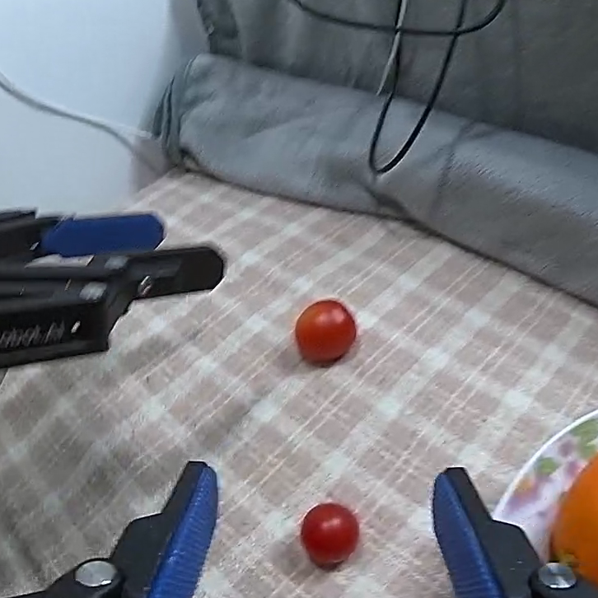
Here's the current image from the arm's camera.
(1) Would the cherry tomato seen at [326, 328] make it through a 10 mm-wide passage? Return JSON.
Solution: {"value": false}
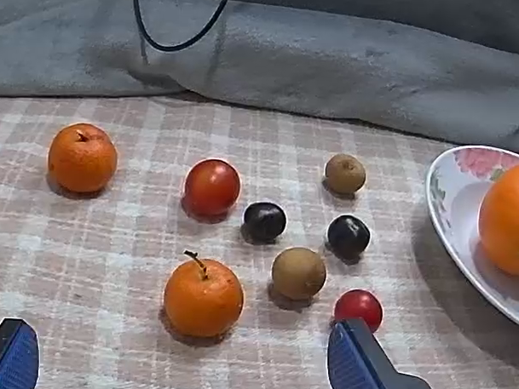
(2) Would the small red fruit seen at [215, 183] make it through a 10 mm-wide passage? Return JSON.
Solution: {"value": false}
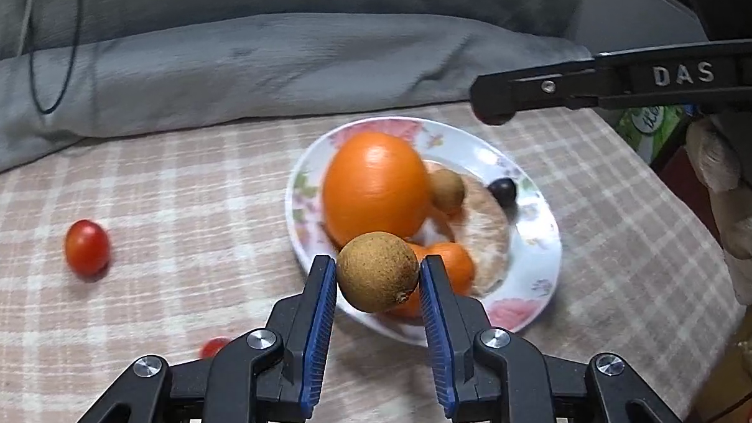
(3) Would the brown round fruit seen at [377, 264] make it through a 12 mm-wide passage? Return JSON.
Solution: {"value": false}
